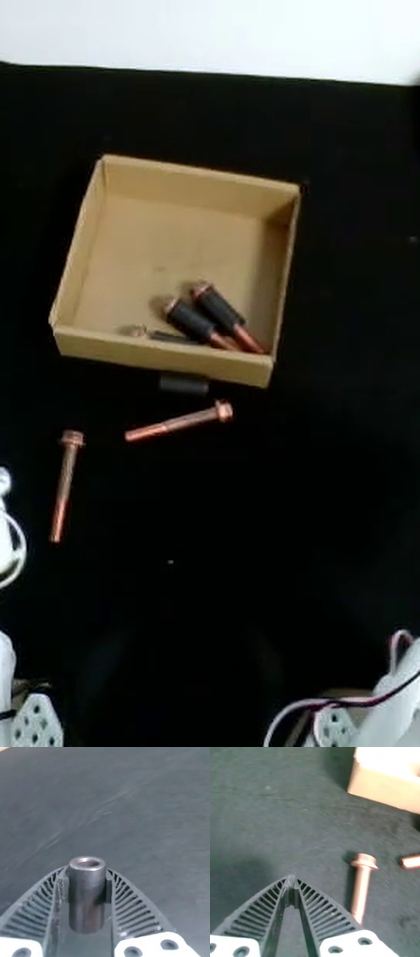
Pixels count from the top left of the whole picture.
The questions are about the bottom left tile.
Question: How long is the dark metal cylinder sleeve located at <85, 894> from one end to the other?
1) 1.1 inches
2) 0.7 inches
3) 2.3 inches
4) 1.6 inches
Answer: 4) 1.6 inches

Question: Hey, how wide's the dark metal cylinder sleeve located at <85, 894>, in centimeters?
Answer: 2.0 centimeters

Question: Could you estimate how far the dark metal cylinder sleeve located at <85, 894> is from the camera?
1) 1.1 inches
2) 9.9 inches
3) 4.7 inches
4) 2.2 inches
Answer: 3) 4.7 inches

